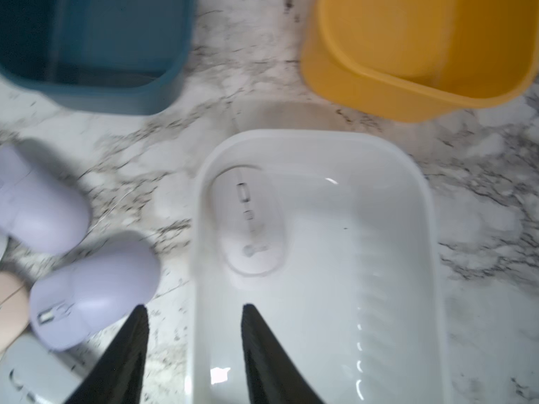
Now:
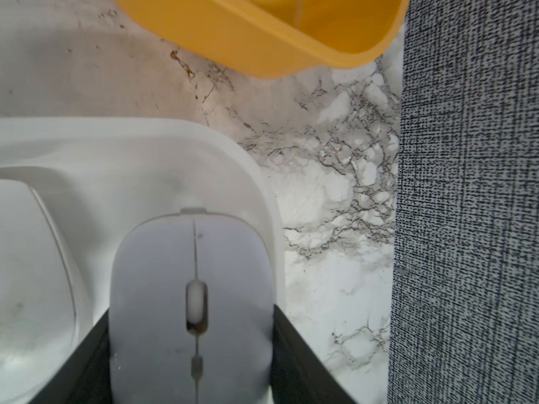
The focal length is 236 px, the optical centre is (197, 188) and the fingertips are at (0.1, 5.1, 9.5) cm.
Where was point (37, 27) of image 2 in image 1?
[268, 102]
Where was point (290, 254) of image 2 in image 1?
[443, 268]
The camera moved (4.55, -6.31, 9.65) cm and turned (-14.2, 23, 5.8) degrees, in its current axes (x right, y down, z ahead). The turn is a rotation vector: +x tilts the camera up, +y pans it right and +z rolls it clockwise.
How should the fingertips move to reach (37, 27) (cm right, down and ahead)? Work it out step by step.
Match in image 1: (268, 102)
Lens distortion: small
With the camera's turn undone = (268, 102) rotated by (14.2, -23, -5.8) degrees = (161, 29)
Disparity in x = 161 - 37 = 124 px
Pixels from centre = 161 - 197 = -36 px
Depth = (focal length * move right - pixels from centre * move ahead) / disparity = (236 * 4.55 - (-36) * 9.65) / 124 = (1073.8 - (-347.4)) / 124 = 1421.2 / 124 = 11.5 cm
Right of the camera: about -7.8 cm
Down from the camera: about -7.4 cm
From the fingertips = (right, down, depth) - fingertips = (-7.8, -7.4, 11.5) - (0.1, 5.1, 9.5) = (-7.9, -12.5, 2.0) cm
Is that point where the fingertips would close? no
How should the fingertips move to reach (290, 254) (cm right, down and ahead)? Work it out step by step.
Match in image 1: (443, 268)
Lens distortion: small
With the camera's turn undone = (443, 268) rotated by (14.2, -23, -5.8) degrees = (296, 180)
Disparity in y = 180 - 254 = -74 px
Pixels from centre = 180 - 188 = -8 px
Depth = (focal length * move down - pixels from centre * move ahead) / disparity = (236 * (-6.31) - (-8) * 9.65) / (-74) = (-1489.16 - (-77.2)) / (-74) = -1411.96 / (-74) = 19.1 cm
Right of the camera: about 7.6 cm
Down from the camera: about 5.0 cm
From the fingertips = (right, down, depth) - fingertips = (7.6, 5.0, 19.1) - (0.1, 5.1, 9.5) = (7.5, -0.1, 9.6) cm
Is that point where the fingertips would close? no
